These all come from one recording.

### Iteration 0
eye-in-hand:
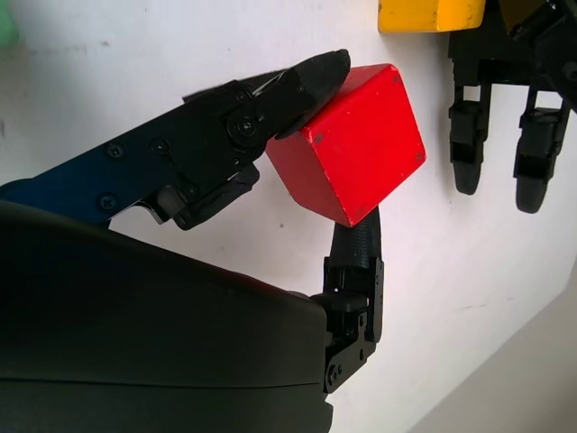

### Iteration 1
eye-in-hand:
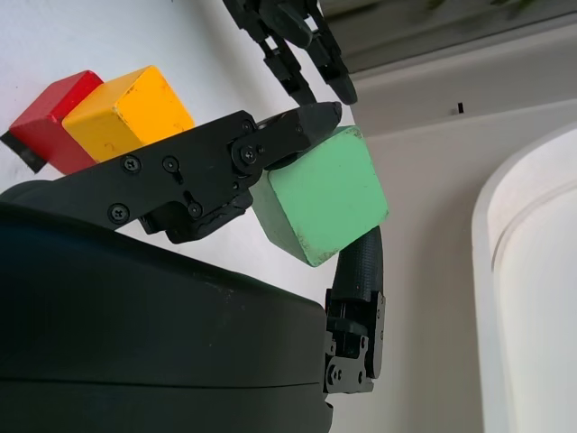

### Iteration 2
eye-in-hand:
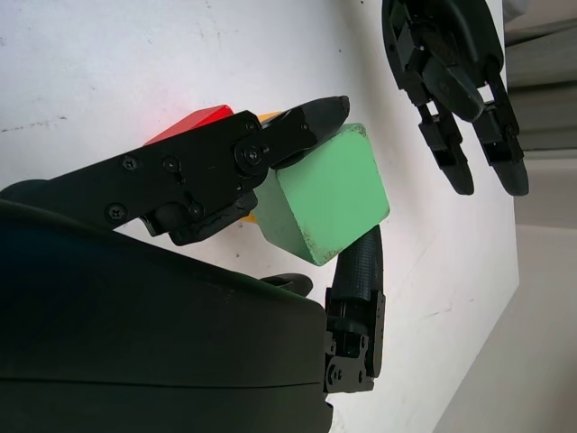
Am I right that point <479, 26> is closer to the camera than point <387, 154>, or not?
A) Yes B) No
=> A
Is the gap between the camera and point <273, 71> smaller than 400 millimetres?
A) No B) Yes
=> B
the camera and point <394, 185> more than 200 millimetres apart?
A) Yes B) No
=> A
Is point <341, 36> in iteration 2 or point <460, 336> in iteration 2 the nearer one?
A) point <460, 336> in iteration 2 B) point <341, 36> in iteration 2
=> B
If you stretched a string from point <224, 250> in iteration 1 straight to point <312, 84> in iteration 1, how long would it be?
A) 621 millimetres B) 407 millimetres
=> B
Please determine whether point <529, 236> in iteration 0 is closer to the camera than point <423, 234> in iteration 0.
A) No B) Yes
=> A
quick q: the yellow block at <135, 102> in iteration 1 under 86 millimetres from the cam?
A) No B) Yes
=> A
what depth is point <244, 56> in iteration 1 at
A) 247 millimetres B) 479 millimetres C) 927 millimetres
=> B
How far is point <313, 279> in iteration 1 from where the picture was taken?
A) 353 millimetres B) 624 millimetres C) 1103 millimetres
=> B
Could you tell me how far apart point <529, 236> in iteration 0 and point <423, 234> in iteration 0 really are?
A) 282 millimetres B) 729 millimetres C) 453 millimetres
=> A
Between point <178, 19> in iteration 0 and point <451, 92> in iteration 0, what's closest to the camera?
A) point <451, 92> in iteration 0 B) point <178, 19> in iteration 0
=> B
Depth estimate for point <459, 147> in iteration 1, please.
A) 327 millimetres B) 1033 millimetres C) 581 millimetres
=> B
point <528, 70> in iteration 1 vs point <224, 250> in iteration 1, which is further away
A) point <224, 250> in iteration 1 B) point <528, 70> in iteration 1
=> B
